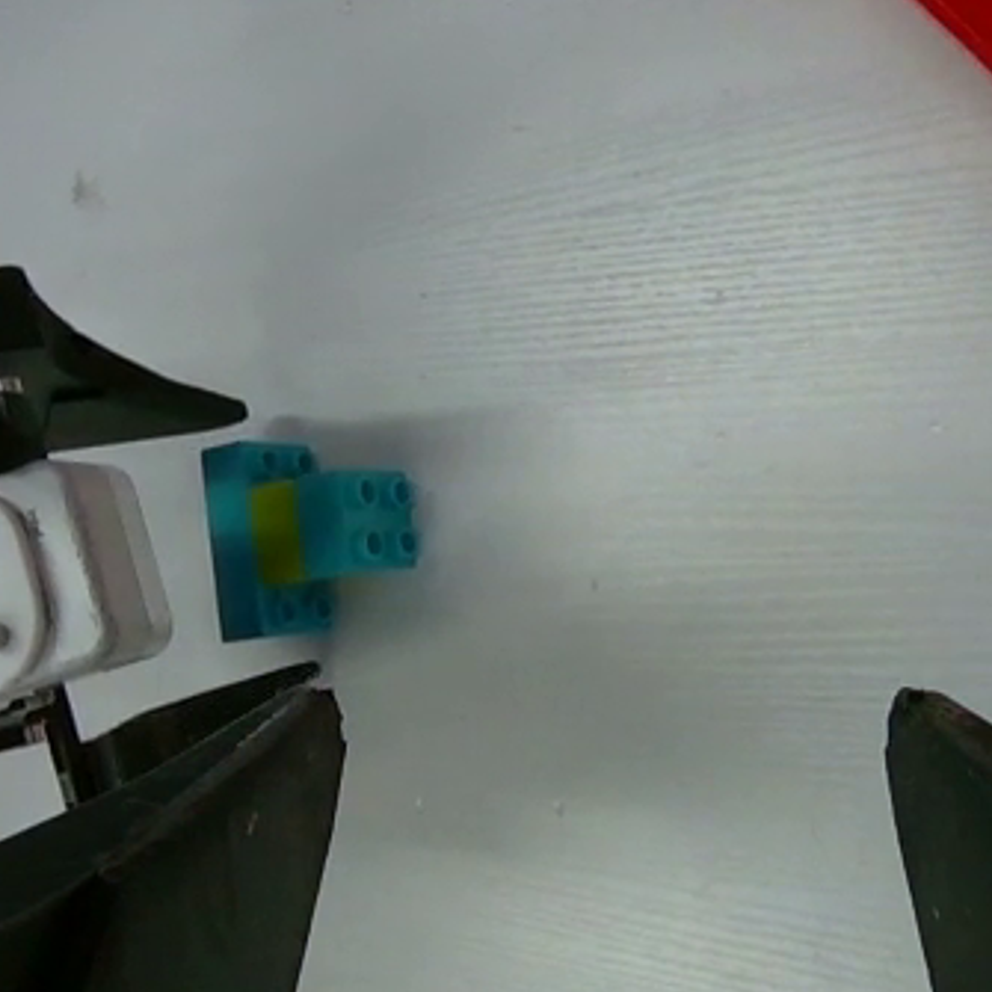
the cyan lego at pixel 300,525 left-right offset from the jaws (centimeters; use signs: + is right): -10
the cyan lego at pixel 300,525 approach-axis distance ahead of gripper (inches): 6
